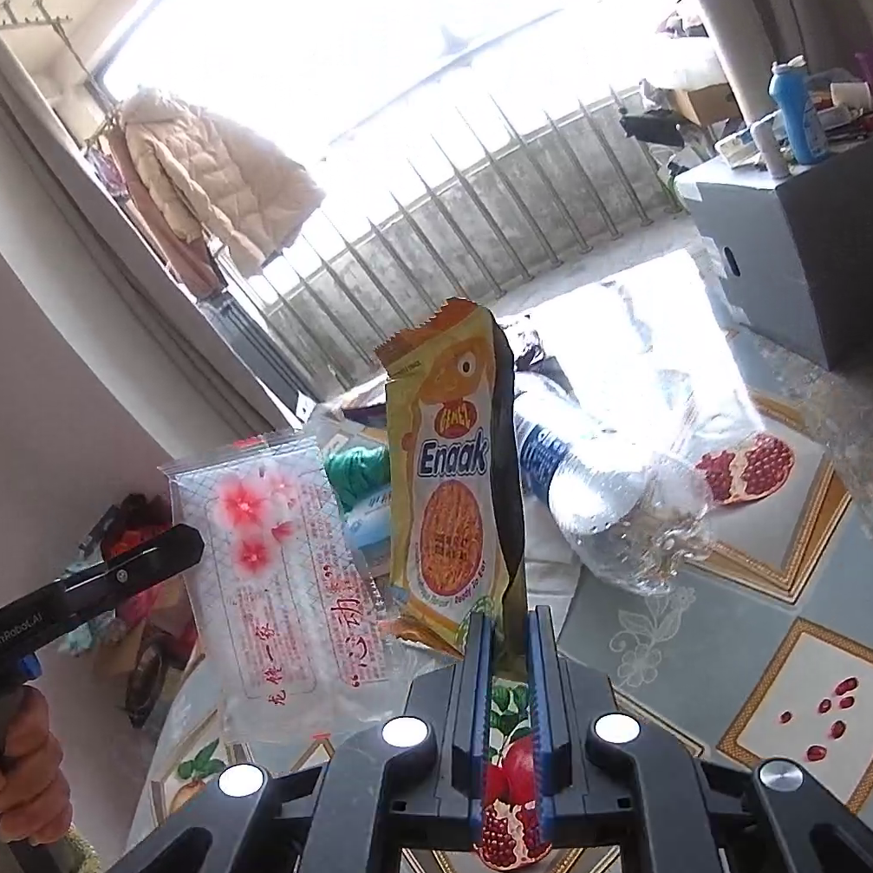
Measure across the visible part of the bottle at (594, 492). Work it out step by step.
Real span ≈ 5.7 cm
Opposite edges: (566, 540), (628, 437)
Span in the image = √((628 - 566)² + (540 - 437)²) = 120 px
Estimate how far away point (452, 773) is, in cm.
7.2
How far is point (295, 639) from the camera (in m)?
0.20
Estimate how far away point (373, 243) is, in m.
2.20
